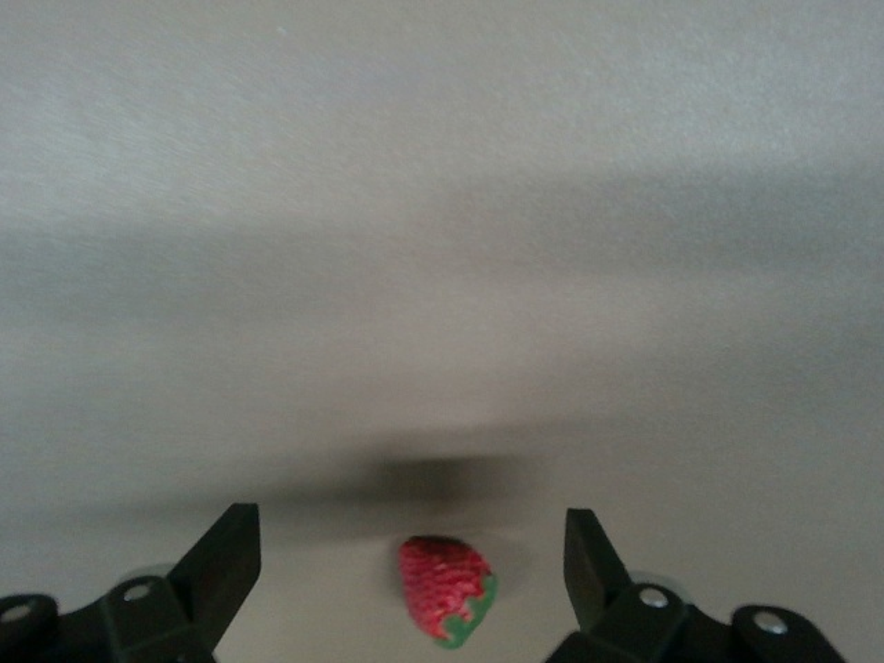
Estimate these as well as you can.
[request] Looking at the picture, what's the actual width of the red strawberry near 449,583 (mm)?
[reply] approx. 36 mm
